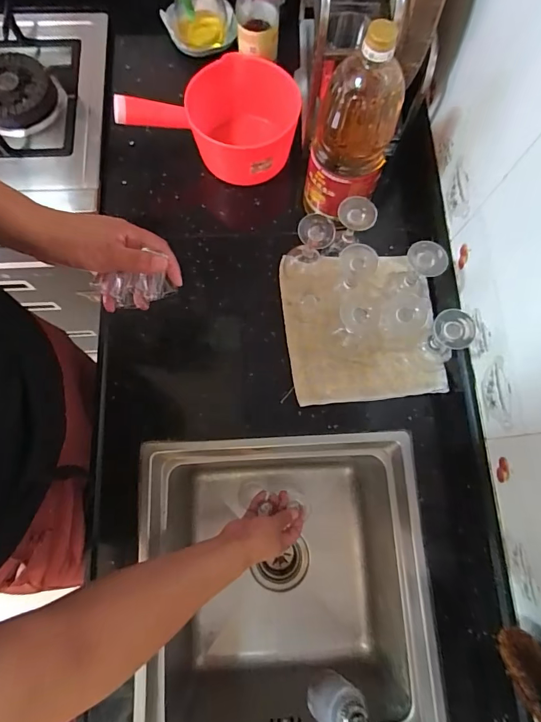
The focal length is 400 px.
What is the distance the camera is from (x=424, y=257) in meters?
0.531

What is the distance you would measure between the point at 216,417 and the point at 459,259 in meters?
0.428

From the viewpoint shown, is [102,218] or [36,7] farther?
[36,7]

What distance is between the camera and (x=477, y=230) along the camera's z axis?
567 millimetres

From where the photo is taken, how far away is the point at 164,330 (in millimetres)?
636

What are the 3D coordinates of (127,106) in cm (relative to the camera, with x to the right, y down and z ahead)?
(-21.1, -37.5, 59.0)

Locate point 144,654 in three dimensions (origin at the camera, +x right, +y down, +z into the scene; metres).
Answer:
(-0.119, 0.278, 0.379)

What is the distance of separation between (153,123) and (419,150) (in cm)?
44.3

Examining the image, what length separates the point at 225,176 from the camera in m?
0.682

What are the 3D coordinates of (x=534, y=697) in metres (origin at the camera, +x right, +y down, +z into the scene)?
(0.252, 0.321, 0.383)

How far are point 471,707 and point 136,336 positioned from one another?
26.96 inches

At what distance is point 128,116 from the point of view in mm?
600

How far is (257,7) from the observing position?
616 mm

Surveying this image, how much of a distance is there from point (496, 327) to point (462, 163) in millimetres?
249

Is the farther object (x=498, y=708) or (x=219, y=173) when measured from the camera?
(x=219, y=173)

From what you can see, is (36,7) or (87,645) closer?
(87,645)

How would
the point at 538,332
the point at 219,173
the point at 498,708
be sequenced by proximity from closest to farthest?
the point at 498,708
the point at 538,332
the point at 219,173

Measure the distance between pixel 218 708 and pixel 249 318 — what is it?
0.571 meters

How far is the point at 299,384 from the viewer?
24.01 inches

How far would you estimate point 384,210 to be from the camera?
71.8 cm

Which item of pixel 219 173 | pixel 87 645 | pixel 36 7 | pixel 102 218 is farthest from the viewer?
pixel 36 7

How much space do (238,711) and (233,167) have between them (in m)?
0.811

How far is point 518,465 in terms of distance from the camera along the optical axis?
23.81 inches
